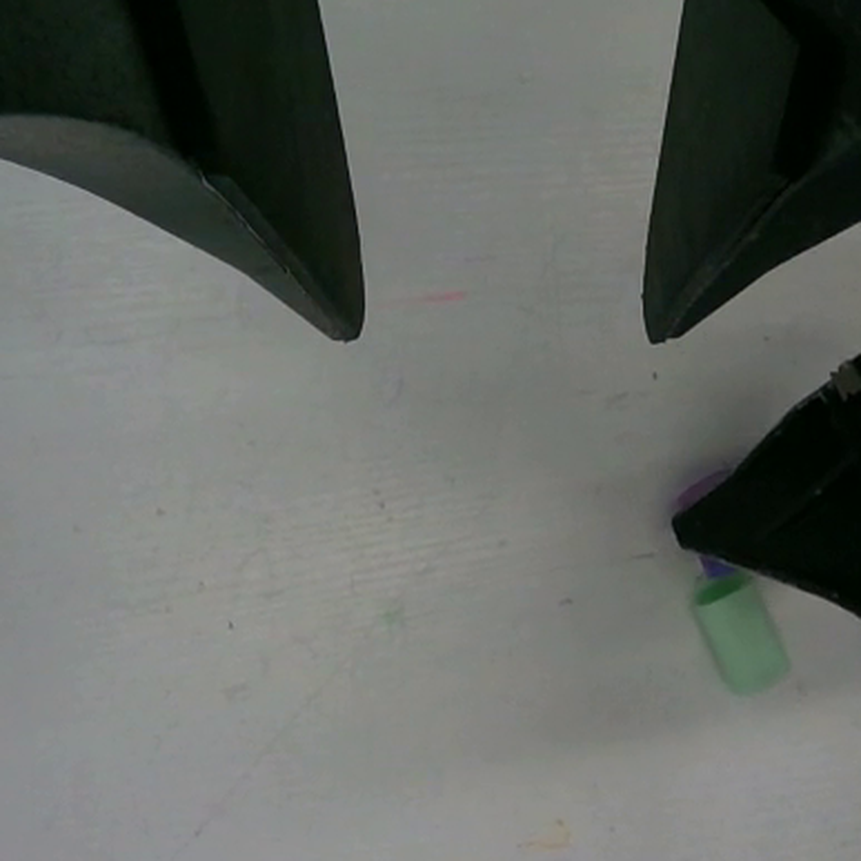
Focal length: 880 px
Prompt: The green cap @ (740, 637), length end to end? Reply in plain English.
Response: Approximately 4.3 centimetres.

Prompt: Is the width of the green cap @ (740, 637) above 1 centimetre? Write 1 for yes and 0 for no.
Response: 1

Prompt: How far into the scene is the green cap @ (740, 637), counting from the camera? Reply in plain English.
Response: That's 31.1 centimetres.

